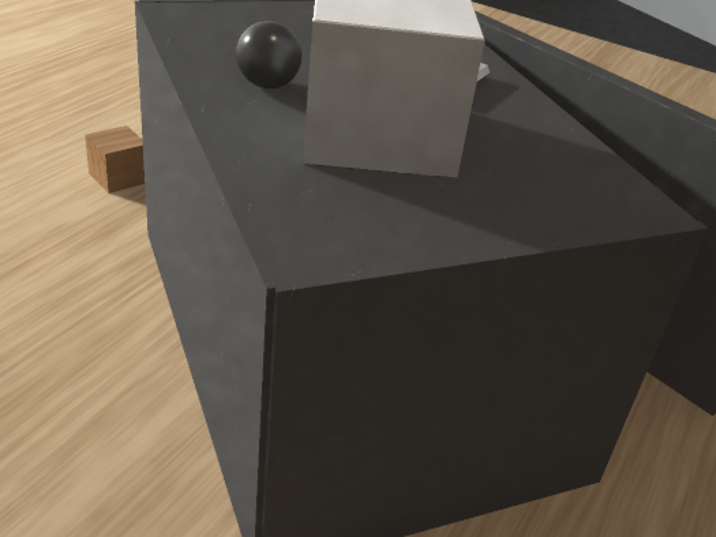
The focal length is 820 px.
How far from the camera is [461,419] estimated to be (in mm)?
420

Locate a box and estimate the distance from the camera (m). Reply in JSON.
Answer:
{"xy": [390, 71], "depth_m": 0.380}

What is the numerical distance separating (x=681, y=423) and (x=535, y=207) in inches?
10.00

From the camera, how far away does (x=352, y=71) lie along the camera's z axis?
38.0 cm

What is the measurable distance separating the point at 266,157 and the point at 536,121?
16.7cm

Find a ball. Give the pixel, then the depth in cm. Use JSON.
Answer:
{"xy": [269, 55], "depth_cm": 45.0}

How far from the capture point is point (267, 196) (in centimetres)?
38.2

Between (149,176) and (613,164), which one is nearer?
(613,164)

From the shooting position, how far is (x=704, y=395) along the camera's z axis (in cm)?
56.8

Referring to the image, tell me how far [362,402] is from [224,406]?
0.103 metres

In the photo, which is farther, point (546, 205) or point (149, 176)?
point (149, 176)

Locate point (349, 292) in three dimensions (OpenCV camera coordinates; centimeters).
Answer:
(-0.3, 1.0, 33.9)

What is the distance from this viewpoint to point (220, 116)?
44.1 centimetres

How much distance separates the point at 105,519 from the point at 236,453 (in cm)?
8.7

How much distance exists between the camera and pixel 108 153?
700mm

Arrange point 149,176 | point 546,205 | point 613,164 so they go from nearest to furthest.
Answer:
point 546,205, point 613,164, point 149,176

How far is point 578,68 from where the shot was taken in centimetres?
56.0

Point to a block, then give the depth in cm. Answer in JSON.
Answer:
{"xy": [115, 158], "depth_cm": 70.7}

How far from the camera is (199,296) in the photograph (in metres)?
0.479

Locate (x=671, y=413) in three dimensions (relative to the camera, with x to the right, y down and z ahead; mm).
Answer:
(220, 102, 570)
